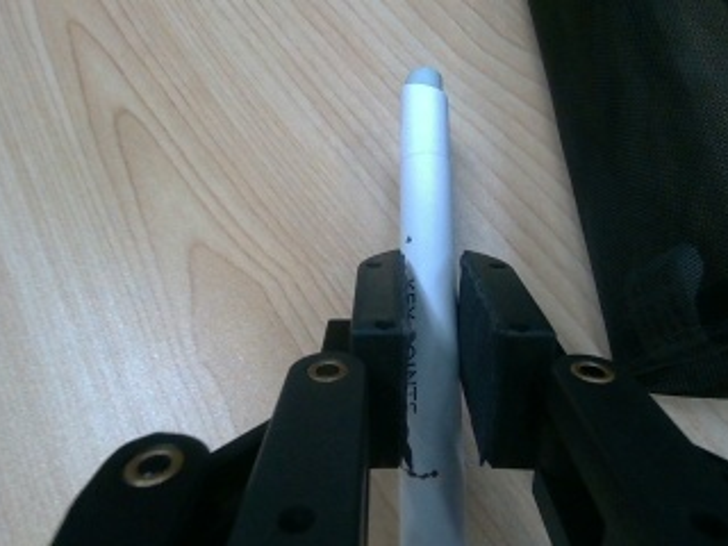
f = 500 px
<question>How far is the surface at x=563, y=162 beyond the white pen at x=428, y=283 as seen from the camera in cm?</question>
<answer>~4.9 cm.</answer>
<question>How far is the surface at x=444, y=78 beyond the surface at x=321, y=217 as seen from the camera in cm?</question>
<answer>~2.3 cm.</answer>
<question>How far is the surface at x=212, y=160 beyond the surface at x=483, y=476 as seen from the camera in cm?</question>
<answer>~5.4 cm.</answer>
